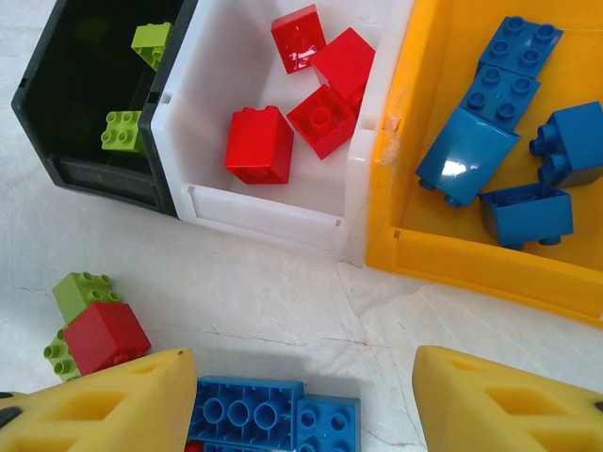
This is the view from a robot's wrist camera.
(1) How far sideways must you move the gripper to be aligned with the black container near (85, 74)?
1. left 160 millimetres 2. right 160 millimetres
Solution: 1
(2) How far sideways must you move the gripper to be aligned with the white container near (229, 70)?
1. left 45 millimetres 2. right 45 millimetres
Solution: 1
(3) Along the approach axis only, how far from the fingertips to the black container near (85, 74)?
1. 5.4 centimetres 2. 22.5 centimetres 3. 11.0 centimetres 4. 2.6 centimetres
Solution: 2
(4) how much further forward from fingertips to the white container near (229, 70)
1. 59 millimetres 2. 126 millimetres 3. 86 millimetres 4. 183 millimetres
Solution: 4
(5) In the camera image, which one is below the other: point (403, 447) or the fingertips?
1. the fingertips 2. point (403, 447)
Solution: 2
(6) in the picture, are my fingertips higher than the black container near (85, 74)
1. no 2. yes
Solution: 1
